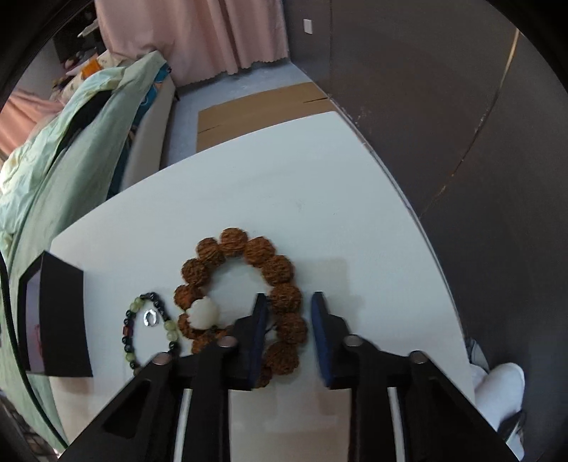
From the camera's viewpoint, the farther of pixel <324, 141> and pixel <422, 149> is pixel <422, 149>.
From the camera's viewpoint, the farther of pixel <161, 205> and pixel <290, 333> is pixel <161, 205>.
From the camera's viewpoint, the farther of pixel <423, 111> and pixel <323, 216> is pixel <423, 111>.
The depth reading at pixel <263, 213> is 15 centimeters.
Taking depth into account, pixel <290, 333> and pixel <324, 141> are 15 centimeters apart.
